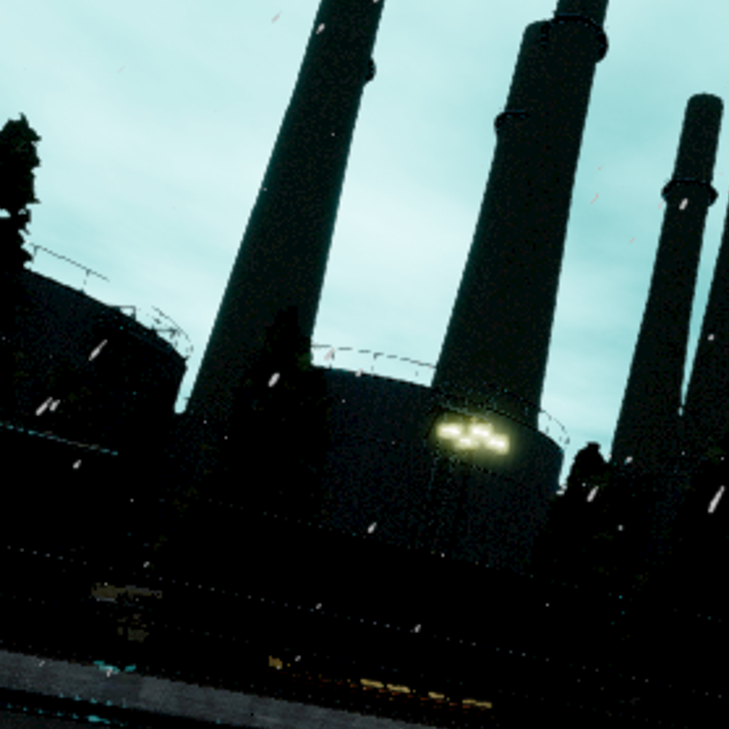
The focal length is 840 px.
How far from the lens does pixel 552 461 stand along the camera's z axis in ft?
143

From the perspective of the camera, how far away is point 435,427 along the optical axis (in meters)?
39.6

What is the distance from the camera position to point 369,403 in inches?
1574

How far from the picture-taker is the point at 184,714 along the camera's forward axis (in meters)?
13.9

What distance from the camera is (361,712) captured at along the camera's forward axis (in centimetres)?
2032

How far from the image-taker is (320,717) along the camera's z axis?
17.0 metres

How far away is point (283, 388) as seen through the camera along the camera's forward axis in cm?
3613

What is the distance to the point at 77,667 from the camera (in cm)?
1797
